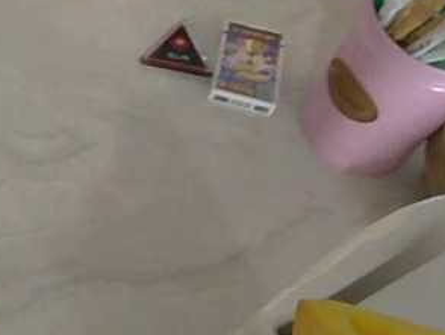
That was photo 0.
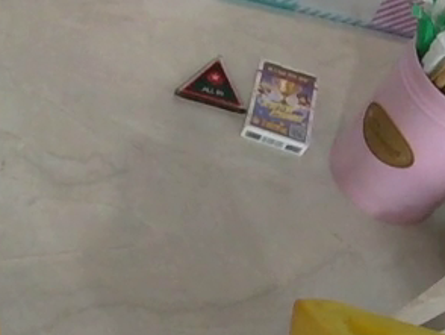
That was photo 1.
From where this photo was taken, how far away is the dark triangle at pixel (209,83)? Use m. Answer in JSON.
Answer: {"result_m": 0.574}
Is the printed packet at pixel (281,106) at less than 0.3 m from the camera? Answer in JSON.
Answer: {"result": false}
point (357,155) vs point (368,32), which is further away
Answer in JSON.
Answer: {"result": "point (368,32)"}
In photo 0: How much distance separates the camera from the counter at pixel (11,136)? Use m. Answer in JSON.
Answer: {"result_m": 0.486}
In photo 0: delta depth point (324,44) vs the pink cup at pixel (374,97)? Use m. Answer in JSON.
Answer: {"result_m": 0.152}
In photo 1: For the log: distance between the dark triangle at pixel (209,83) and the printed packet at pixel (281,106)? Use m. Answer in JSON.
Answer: {"result_m": 0.072}
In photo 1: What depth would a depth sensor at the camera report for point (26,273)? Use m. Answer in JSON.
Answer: {"result_m": 0.443}
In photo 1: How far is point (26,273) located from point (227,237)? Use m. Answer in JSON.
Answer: {"result_m": 0.165}
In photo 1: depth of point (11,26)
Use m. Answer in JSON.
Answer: {"result_m": 0.557}
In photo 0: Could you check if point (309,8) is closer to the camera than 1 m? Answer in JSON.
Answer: {"result": true}
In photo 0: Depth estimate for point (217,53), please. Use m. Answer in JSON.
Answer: {"result_m": 0.576}
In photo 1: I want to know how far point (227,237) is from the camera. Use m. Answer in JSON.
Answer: {"result_m": 0.504}
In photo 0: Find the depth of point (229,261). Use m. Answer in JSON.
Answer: {"result_m": 0.483}
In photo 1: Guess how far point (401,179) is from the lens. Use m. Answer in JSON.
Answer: {"result_m": 0.501}
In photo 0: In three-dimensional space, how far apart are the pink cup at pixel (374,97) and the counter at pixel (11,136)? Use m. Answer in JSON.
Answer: {"result_m": 0.293}
